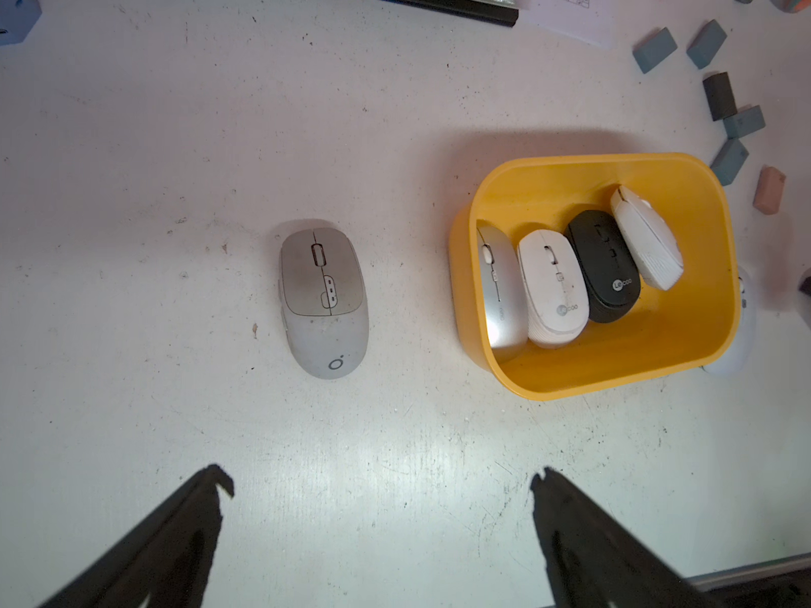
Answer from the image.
How far apart are the fingertips and the grey-white mouse at column 322, row 286?
Answer:
162 mm
need to line the fingers up with the white mouse at column 549, row 260, which way, left or right?
Answer:
right
Forward gap along the gripper's axis between gripper tips and the white mouse at column 549, row 260?
Answer:
218 mm
